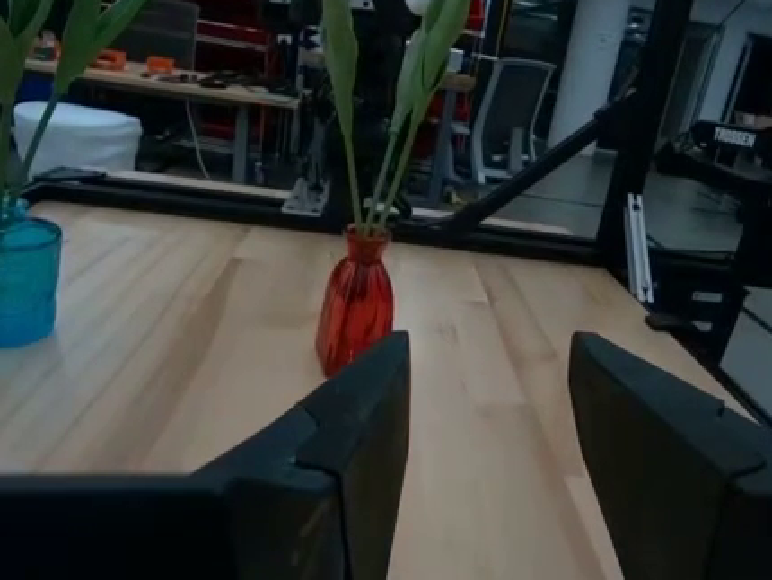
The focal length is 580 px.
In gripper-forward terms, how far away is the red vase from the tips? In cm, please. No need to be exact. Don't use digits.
Twenty-nine centimetres
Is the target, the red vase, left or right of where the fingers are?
Left
